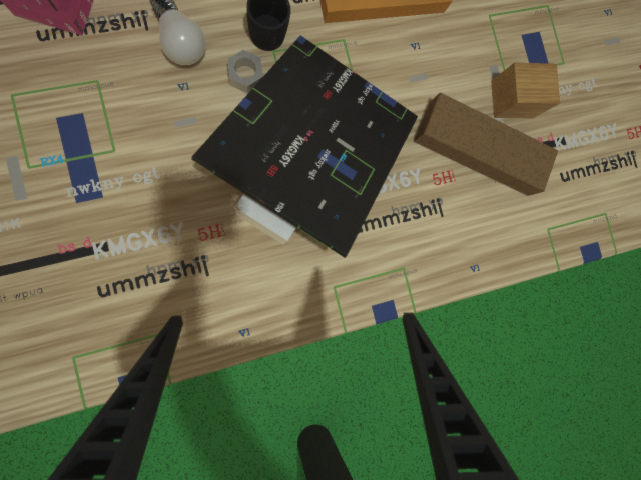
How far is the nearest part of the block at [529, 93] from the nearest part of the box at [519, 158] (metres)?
0.014
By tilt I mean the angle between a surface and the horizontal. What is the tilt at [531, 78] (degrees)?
0
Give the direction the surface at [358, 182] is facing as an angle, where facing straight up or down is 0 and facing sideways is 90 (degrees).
23
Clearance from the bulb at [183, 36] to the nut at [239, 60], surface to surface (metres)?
0.018
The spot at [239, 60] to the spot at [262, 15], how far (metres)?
0.045
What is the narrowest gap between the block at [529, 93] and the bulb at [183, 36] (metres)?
0.243
